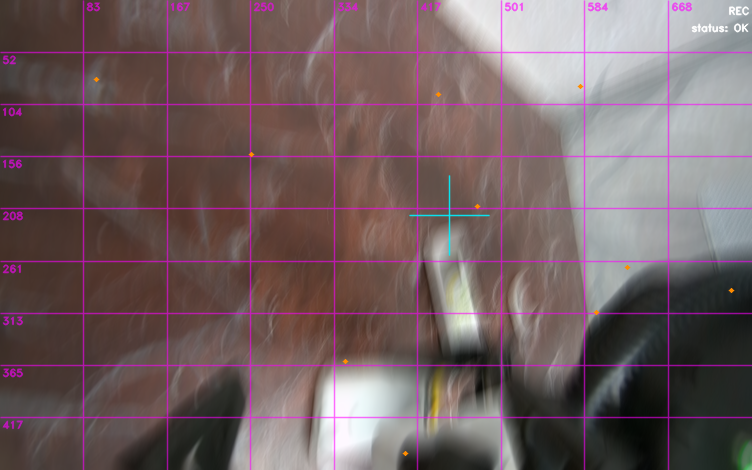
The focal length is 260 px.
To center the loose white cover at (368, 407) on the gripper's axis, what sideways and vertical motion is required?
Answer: 3 mm left and 112 mm down
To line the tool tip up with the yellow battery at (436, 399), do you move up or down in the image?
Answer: Down
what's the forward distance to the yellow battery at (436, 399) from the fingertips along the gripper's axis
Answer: 94 mm
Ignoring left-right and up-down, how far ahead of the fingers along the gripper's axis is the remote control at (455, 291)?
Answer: 168 mm
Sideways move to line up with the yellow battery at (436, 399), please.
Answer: 60 mm right
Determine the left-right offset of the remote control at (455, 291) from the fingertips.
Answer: 91 mm right
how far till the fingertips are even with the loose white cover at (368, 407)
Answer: 62 mm
